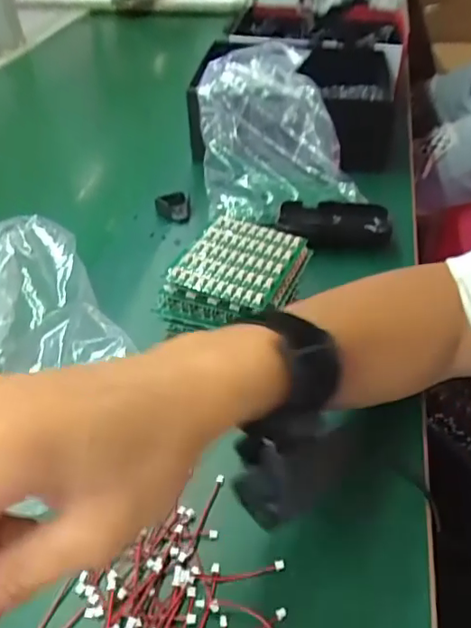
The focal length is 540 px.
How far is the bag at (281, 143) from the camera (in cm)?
57.8
